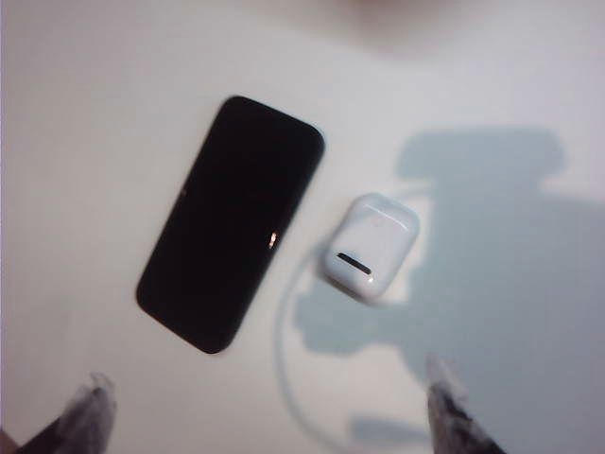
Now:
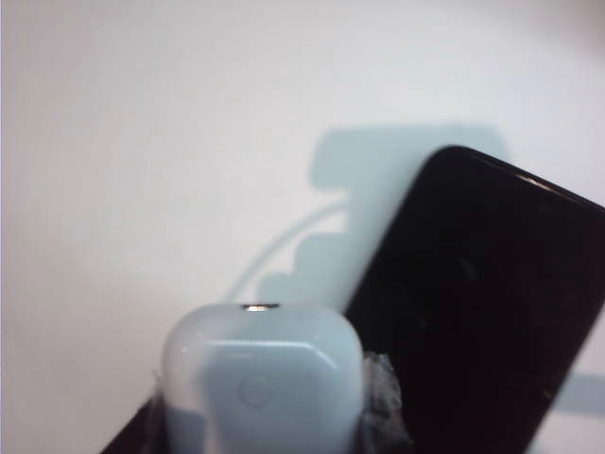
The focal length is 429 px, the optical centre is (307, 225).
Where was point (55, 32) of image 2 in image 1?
[30, 44]
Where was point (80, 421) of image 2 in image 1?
[49, 292]
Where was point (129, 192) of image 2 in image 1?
[75, 144]
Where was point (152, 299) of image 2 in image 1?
[90, 211]
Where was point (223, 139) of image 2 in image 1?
[129, 106]
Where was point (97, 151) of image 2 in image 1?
[56, 120]
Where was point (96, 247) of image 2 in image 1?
[57, 181]
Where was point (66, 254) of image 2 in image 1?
[39, 188]
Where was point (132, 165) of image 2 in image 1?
[77, 127]
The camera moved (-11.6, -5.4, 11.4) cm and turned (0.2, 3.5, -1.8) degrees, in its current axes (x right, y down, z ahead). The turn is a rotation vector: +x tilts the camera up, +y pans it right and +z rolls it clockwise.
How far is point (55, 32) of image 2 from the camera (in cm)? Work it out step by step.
Same point in image 1: (30, 44)
Lens distortion: small
With the camera's turn undone = (30, 44) rotated by (-0.2, -3.5, 1.8) degrees = (-2, 29)
Disparity in x = -2 - 55 = -57 px
Pixels from centre = -2 - 307 = -309 px
Depth = (focal length * move right - pixels from centre * move ahead) / disparity = (429 * (-11.6) - (-309) * 11.4) / (-57) = (-4976.4 - (-3522.6)) / (-57) = -1453.8 / (-57) = 25.5 cm
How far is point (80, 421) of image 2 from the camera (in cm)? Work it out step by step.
Same point in image 1: (49, 292)
Lens distortion: small
With the camera's turn undone = (49, 292) rotated by (-0.2, -3.5, 1.8) degrees = (10, 287)
Disparity in y = 287 - 421 = -134 px
Pixels from centre = 287 - 225 = 62 px
Depth = (focal length * move down - pixels from centre * move ahead) / disparity = (429 * (-5.4) - 62 * 11.4) / (-134) = (-2316.6 - 706.8) / (-134) = -3023.4 / (-134) = 22.6 cm
